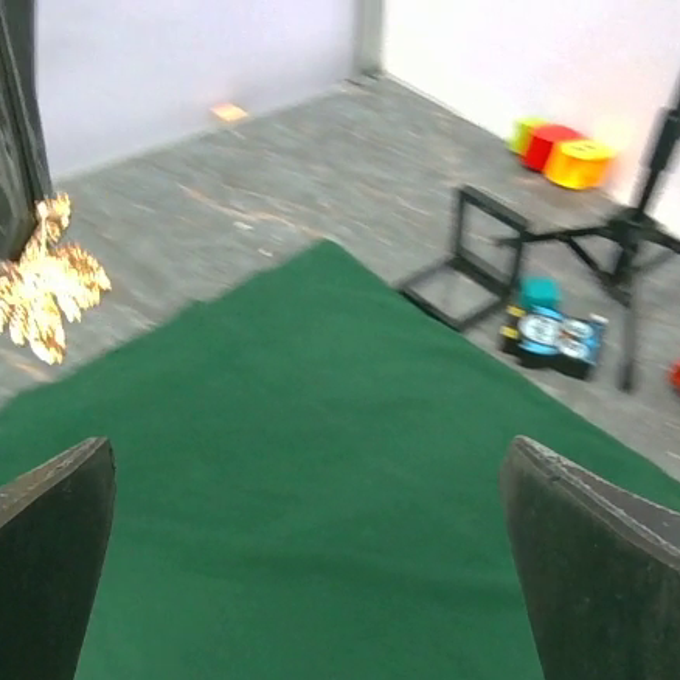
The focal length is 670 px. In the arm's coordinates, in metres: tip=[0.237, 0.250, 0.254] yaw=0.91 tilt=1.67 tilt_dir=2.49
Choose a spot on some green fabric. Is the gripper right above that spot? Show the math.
Green fabric: at (309, 620)
Spot straight below the gripper: below the picture
Gap right in the picture ≈ -0.001 m
Gap up in the picture ≈ 0.069 m
Picture right, in the arm's axes = (cos(yaw), sin(yaw)) = (cos(0.91), sin(0.91)) = (0.614, 0.790)
Picture up, in the arm's axes = (-sin(yaw), cos(yaw)) = (-0.790, 0.614)
Move = gap right × picture right + gap up × picture up = -0.001 × (0.614, 0.790) + 0.069 × (-0.790, 0.614) = (-0.055, 0.042) m
Target = tip + move = (0.237, 0.250) + (-0.055, 0.042) = (0.182, 0.292) m
Length of the move = √((-0.055)² + 0.042²) = 0.069 m
Lined up (within 0.02 m)? 0.069 ≥ 0.02, so no
